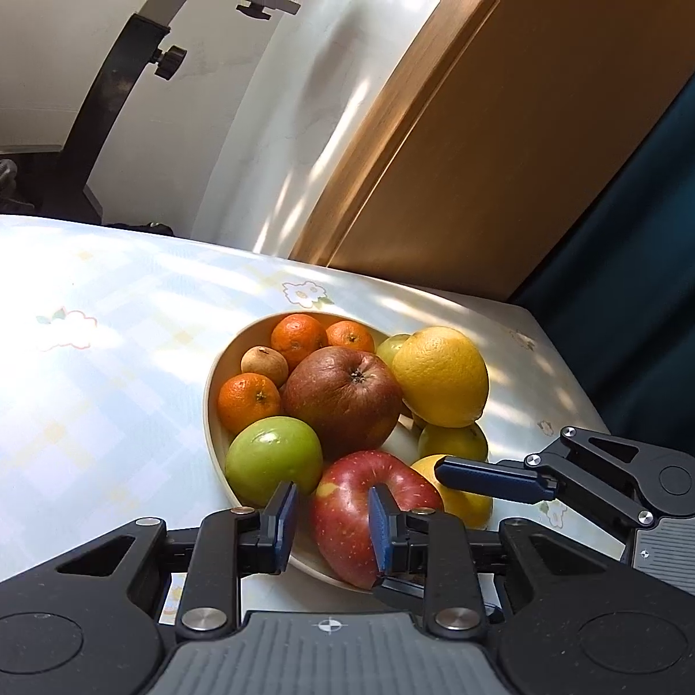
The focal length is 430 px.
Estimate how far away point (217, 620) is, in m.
0.061
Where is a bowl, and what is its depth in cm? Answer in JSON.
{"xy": [212, 398], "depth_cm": 22.4}
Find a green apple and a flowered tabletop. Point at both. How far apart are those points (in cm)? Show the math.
Green apple: pixel (274, 459), depth ≈ 19.8 cm
Flowered tabletop: pixel (22, 375), depth ≈ 19.9 cm
Gap in the image plane ≈ 15.4 cm
Depth gap = 19.9 - 19.8 = 0.1 cm
Total distance = √(gap in the image plane² + depth gap²) = √(15.4² + 0.1²) = 15.4 cm
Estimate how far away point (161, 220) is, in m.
0.942
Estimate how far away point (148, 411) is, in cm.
22.9
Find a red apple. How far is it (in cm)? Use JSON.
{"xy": [345, 507], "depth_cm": 17.0}
